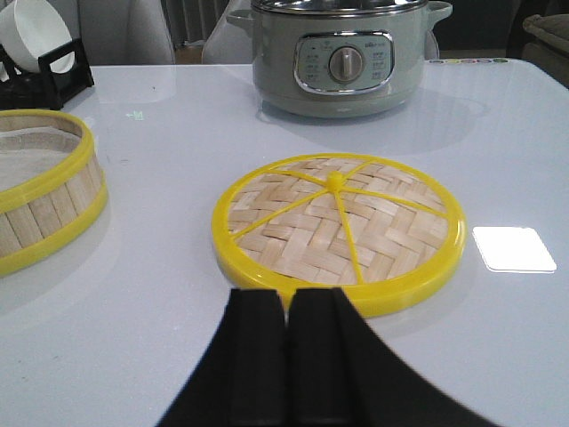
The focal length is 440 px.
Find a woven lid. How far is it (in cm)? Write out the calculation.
Pixel: (338, 231)
Endpoints: (213, 213), (461, 250)
Size in the image = √((461 − 213)² + (250 − 213)²) = 251 px
True size ≈ 20.9 cm
Depth = focal length × true size ÷ size in the image = 440 × 20.9 ÷ 251 = 36.6 cm
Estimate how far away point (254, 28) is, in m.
0.59
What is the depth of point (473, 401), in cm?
25.6
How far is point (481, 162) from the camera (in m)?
0.49
